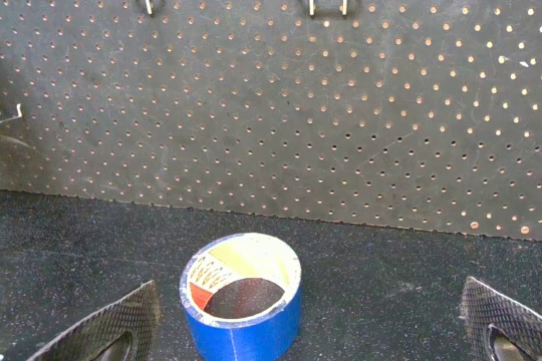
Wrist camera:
claw alignment to the blue tape roll located at 242,295 - 6.2cm to the left / 14.7cm down.
fingers to the blue tape roll located at 242,295 forward along the gripper's pointing direction - 13.1cm.
